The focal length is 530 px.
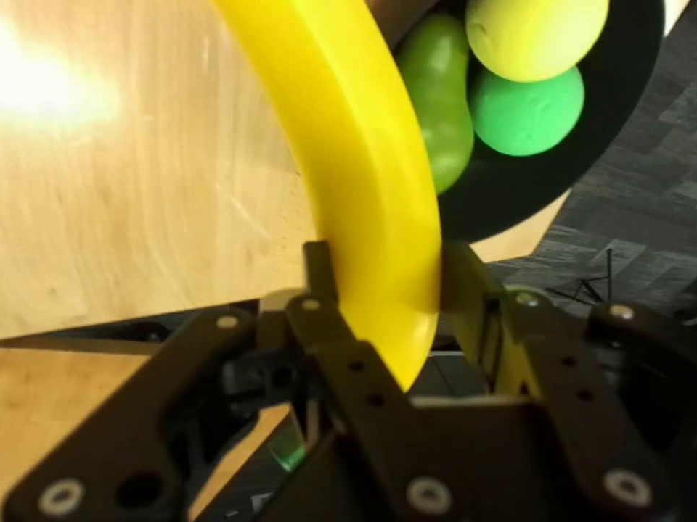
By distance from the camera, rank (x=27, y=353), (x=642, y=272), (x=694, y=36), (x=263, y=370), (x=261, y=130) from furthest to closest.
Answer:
(x=642, y=272), (x=694, y=36), (x=27, y=353), (x=261, y=130), (x=263, y=370)

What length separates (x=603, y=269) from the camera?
257.3cm

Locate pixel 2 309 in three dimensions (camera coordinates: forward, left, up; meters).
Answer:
(0.313, 0.212, -0.030)

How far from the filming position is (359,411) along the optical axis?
8.3cm

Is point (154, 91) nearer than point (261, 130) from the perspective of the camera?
Yes

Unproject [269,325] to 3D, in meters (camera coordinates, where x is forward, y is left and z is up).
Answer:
(0.122, 0.018, -0.015)

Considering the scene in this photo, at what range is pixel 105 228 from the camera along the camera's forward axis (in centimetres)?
29.9

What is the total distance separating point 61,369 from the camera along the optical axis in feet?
1.965

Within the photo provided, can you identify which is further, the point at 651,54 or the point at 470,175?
the point at 470,175

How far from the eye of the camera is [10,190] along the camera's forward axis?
0.855 ft

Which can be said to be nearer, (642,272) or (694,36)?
(694,36)

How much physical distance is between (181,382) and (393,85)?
0.090 metres

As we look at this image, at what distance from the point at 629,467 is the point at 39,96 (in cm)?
26.1

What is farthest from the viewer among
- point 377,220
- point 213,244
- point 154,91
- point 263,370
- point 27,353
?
point 27,353

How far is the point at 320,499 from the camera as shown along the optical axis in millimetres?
75

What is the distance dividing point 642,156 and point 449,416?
87.30 inches

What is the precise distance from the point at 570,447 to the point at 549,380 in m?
0.016

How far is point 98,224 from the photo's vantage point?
296 millimetres

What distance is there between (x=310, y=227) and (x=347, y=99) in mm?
231

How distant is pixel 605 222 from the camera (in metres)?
2.261

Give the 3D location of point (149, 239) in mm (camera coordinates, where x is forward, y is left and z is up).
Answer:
(318, 121, 13)

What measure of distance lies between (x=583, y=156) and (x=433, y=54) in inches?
4.90

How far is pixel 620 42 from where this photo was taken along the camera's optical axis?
275 mm
